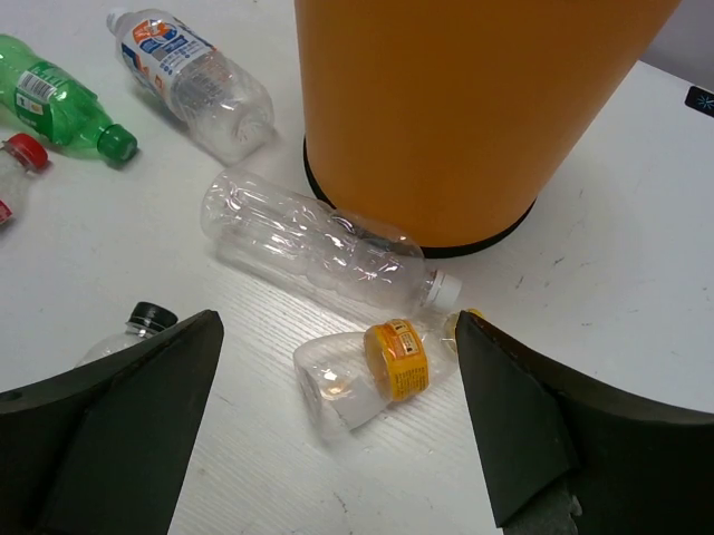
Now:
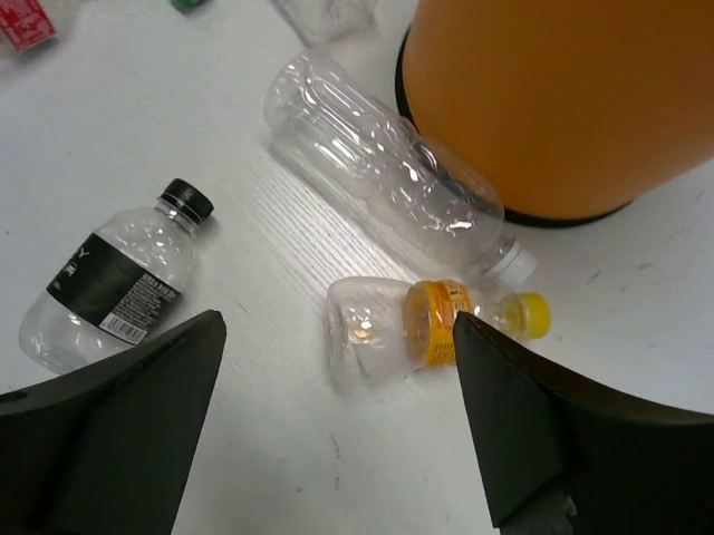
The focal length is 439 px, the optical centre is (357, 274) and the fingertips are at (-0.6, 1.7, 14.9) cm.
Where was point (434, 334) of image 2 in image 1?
[391, 368]
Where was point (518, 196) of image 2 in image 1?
[429, 234]
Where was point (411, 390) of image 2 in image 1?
[392, 427]
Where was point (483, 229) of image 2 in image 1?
[409, 269]
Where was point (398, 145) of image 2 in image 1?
[318, 222]
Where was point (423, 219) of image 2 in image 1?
[357, 275]
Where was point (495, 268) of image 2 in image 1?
[428, 297]
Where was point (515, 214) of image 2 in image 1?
[433, 250]
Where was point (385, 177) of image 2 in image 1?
[316, 251]
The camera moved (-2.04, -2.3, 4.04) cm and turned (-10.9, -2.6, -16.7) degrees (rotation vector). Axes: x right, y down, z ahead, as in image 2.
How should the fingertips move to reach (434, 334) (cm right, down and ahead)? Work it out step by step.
Same point in image 1: (391, 368)
Lens distortion: small
With the camera's turn undone = (391, 368) rotated by (10.9, 2.6, 16.7) degrees = (394, 293)
Parallax in y = 293 − 334 = -41 px
Pixels from centre = 293 − 274 = 19 px
Depth = (focal length × move down − pixels from centre × move ahead) ÷ parallax = (439 × (-2.3) − 19 × 4.04) ÷ (-41) = (-1009.7 − 76.76) ÷ (-41) = -1086.46 ÷ (-41) = 26.5 cm
Right of the camera = (x − centre x) × depth ÷ focal length = (434 − 357) × 26.5 ÷ 439 = 4.6 cm
Down from the camera = (y − centre y) × depth ÷ focal length = (334 − 274) × 26.5 ÷ 439 = 3.6 cm
From the fingertips = (right, down, depth) − fingertips = (4.6, 3.6, 26.5) − (-0.6, 1.7, 14.9) = (5.2, 1.9, 11.6) cm
Would the fingertips close on that exact spot? no
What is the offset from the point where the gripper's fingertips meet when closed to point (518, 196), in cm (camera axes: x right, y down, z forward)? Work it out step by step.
Same point in image 1: (429, 234)
Lens distortion: small
With the camera's turn undone = (429, 234) rotated by (10.9, 2.6, 16.7) degrees = (473, 174)
Parallax in x = 473 − 518 = -45 px
Pixels from centre = 473 − 357 = 116 px
Depth = (focal length × move right − pixels from centre × move ahead) ÷ parallax = (439 × (-2.04) − 116 × 4.04) ÷ (-45) = (-895.56 − 468.64) ÷ (-45) = -1364.2 ÷ (-45) = 30.3 cm
Right of the camera = (x − centre x) × depth ÷ focal length = (518 − 357) × 30.3 ÷ 439 = 11.1 cm
Down from the camera = (y − centre y) × depth ÷ focal length = (196 − 274) × 30.3 ÷ 439 = -5.4 cm
From the fingertips = (right, down, depth) − fingertips = (11.1, -5.4, 30.3) − (-0.6, 1.7, 14.9) = (11.7, -7.1, 15.4) cm
Would the fingertips close on that exact spot? no
